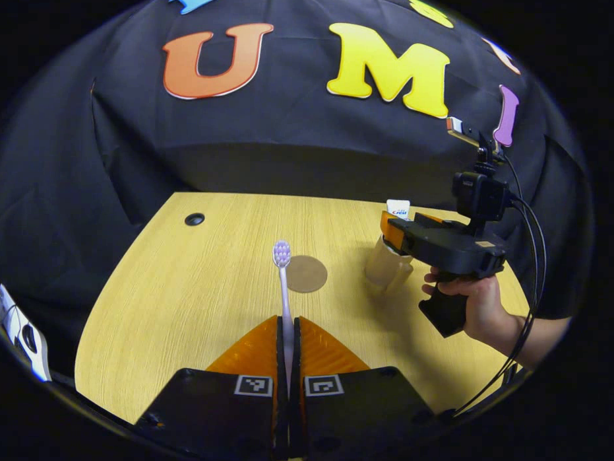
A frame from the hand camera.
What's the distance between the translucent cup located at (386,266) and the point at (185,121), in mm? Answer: 576 millimeters
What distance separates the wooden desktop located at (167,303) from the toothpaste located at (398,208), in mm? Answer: 452 millimeters
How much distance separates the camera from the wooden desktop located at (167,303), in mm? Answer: 285 millimeters
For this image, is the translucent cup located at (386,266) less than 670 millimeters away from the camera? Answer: Yep
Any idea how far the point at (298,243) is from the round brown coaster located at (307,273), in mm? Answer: 89 millimeters
